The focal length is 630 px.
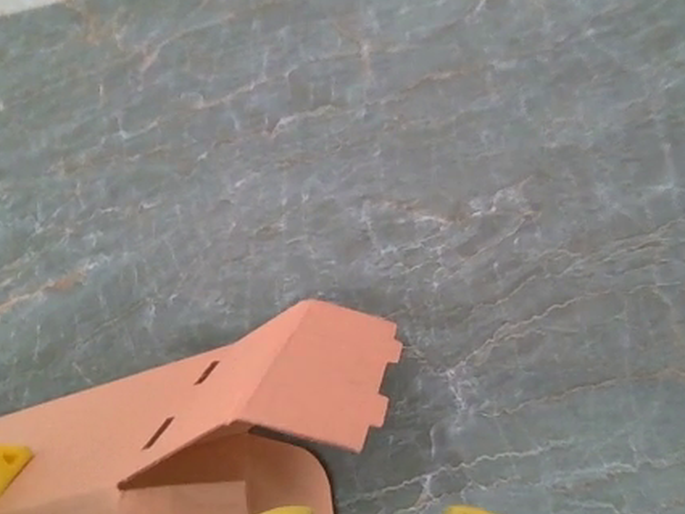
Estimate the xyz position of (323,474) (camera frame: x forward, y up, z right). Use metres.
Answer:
(0.260, -0.091, -0.008)

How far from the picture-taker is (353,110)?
13.72 inches

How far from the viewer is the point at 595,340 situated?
0.790 ft

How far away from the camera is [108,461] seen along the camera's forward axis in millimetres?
225

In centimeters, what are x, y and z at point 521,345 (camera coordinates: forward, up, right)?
(25.2, -3.6, 7.3)

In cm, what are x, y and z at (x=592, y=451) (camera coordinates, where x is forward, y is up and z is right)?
(22.3, -7.2, 9.2)

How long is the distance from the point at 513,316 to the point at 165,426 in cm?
14.5

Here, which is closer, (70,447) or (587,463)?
(587,463)

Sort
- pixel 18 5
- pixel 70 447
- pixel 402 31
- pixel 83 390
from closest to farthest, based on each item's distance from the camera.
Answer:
pixel 70 447 < pixel 83 390 < pixel 402 31 < pixel 18 5

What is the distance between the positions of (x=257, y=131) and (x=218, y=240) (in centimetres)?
7.1

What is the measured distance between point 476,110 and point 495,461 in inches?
6.75

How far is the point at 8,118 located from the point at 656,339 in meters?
0.47

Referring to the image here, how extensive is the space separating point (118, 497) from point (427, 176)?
19.5cm

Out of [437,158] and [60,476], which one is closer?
[60,476]

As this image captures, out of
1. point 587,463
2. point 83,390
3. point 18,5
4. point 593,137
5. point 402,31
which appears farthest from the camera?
point 18,5

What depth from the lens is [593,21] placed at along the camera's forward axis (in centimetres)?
31.1

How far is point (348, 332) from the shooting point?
9.93 inches

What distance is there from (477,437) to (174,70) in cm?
31.5

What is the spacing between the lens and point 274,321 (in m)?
0.27

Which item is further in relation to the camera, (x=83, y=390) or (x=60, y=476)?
(x=83, y=390)

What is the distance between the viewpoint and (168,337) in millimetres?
329

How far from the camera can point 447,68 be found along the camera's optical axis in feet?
1.10

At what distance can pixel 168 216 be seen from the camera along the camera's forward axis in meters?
0.37
